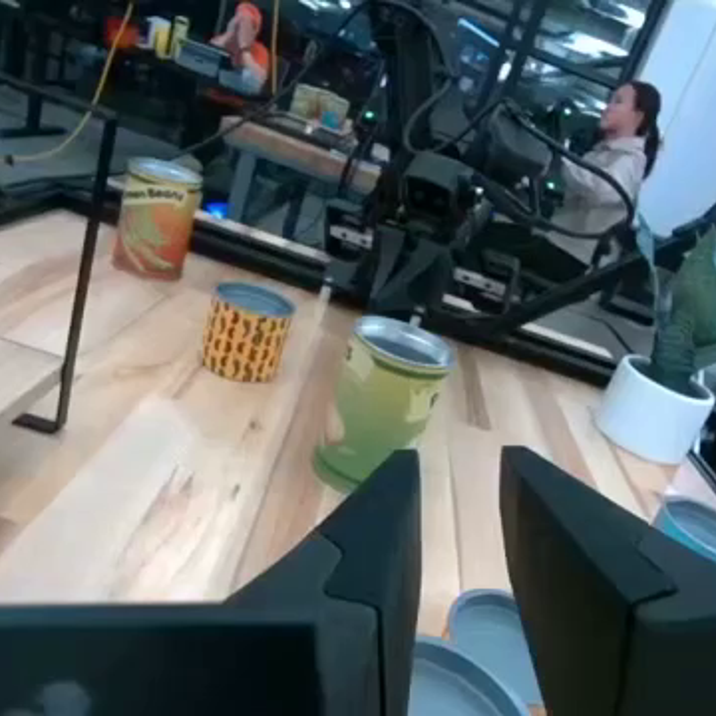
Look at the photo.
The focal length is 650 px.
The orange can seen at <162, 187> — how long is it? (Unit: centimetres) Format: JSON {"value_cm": 10.9}
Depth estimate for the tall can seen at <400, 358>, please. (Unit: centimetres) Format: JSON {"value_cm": 37.7}
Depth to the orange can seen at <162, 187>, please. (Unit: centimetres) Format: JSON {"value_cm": 59.7}
